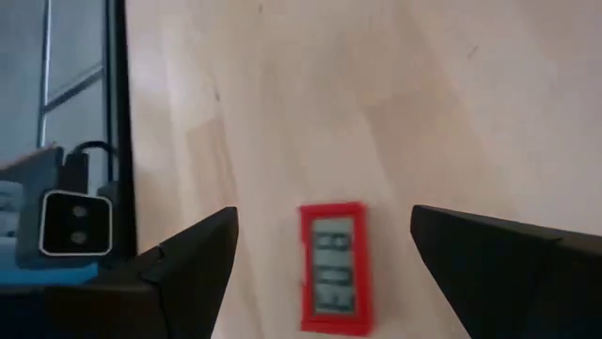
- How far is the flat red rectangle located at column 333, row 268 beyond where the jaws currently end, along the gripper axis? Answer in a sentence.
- The forward distance from the fingertips along the gripper's pointing direction to the flat red rectangle located at column 333, row 268 is 2.9 centimetres.
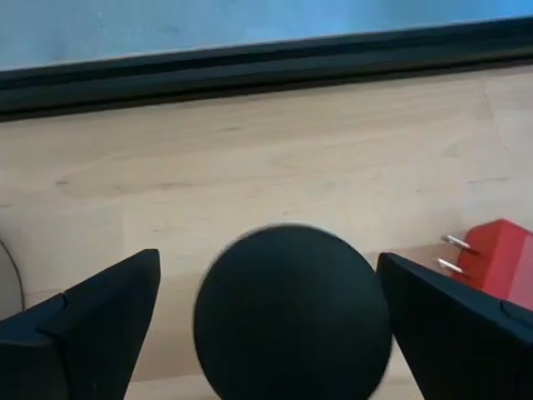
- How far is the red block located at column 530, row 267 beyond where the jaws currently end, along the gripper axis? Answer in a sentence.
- The forward distance from the fingertips along the gripper's pointing direction to the red block located at column 530, row 267 is 3.8 centimetres.
